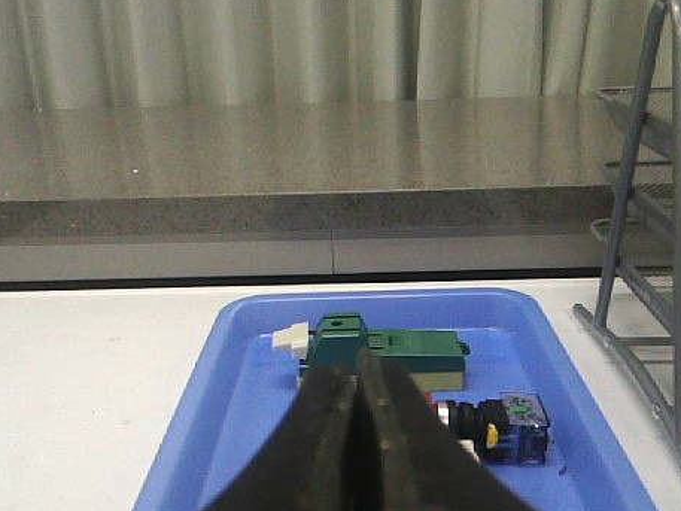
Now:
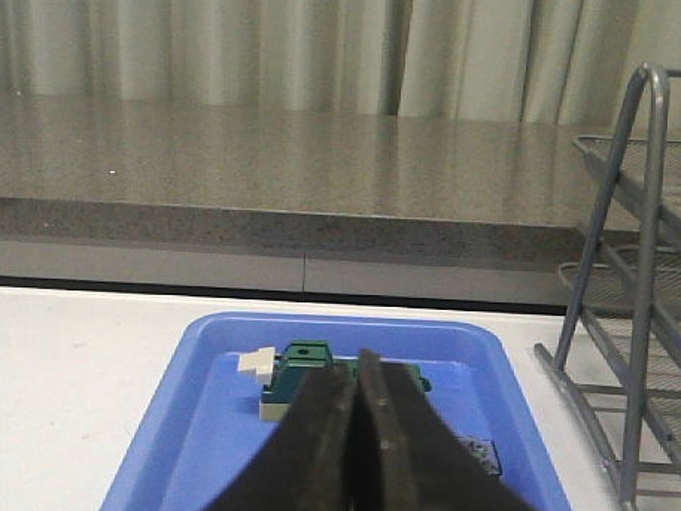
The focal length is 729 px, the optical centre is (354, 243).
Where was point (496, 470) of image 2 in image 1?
[544, 422]
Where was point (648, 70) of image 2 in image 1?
[667, 1]
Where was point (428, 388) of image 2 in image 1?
[467, 351]
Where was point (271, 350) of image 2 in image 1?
[305, 326]
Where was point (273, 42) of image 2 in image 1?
[285, 38]
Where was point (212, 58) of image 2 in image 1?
[226, 59]
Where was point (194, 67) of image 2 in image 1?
[209, 70]
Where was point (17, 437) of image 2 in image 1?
[59, 427]
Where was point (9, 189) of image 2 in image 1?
[36, 194]
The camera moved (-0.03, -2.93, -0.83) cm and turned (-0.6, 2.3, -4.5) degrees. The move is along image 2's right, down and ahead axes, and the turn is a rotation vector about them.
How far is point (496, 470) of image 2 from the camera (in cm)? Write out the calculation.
Same point in image 1: (544, 422)
Lens distortion: small
With the camera's turn undone = (544, 422) rotated by (0.6, -2.3, 4.5) degrees = (499, 425)
Disparity in y = 425 - 470 = -45 px
Pixels from centre = 425 - 243 = 182 px
Depth = (focal length * move down - pixels from centre * move ahead) / disparity = (729 * (-2.93) - 182 * (-0.83)) / (-45) = (-2135.97 - (-151.06)) / (-45) = -1984.91 / (-45) = 44.1 cm
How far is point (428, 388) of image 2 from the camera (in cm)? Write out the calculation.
Same point in image 1: (467, 351)
Lens distortion: small
With the camera's turn undone = (467, 351) rotated by (0.6, -2.3, 4.5) degrees = (429, 350)
Disparity in y = 350 - 388 = -38 px
Pixels from centre = 350 - 243 = 107 px
Depth = (focal length * move down - pixels from centre * move ahead) / disparity = (729 * (-2.93) - 107 * (-0.83)) / (-38) = (-2135.97 - (-88.81)) / (-38) = -2047.16 / (-38) = 53.9 cm
